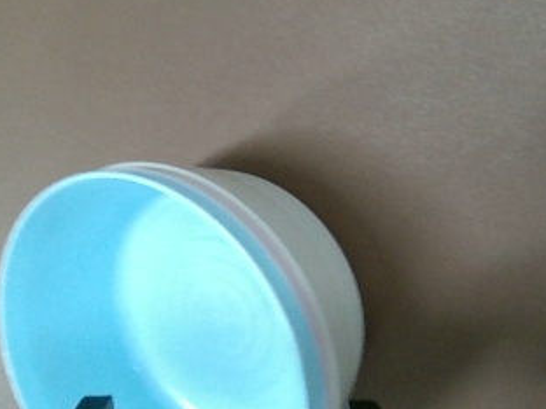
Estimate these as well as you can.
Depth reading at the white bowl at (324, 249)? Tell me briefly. 20.9 centimetres from the camera.
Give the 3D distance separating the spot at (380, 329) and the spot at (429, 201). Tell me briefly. 4.7 centimetres
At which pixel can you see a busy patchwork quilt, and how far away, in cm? I don't see any busy patchwork quilt in this image.
